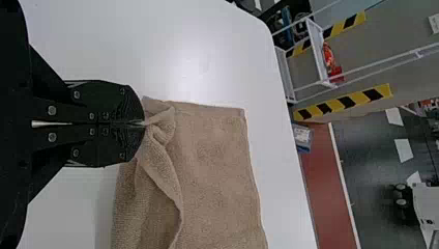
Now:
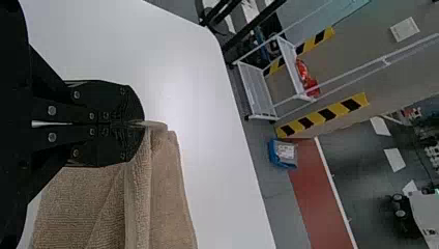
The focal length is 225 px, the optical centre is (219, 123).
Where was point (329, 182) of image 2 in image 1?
[338, 167]
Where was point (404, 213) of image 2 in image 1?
[405, 202]
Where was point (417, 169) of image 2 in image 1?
[425, 161]
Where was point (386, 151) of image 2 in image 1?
[396, 142]
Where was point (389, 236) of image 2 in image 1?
[387, 221]
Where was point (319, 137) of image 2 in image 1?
[332, 122]
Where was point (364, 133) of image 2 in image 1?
[377, 121]
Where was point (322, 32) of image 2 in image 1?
[353, 17]
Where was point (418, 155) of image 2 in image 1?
[428, 147]
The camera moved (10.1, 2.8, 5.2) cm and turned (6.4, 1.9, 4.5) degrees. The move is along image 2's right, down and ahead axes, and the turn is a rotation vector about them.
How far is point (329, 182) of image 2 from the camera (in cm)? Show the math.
Match in image 1: (338, 167)
Lens distortion: small
Corrected for the turn = (338, 167) rotated by (-6.4, -1.9, -4.5) degrees = (336, 183)
Shift in x = 336 - 329 = 7 px, too small to triangulate
Estimated depth ≈ 258.1 cm
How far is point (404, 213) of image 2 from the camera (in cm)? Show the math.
Match in image 1: (405, 202)
Lens distortion: small
Corrected for the turn = (405, 202) rotated by (-6.4, -1.9, -4.5) degrees = (407, 214)
Shift in x = 407 - 404 = 3 px, too small to triangulate
Estimated depth ≈ 369.3 cm
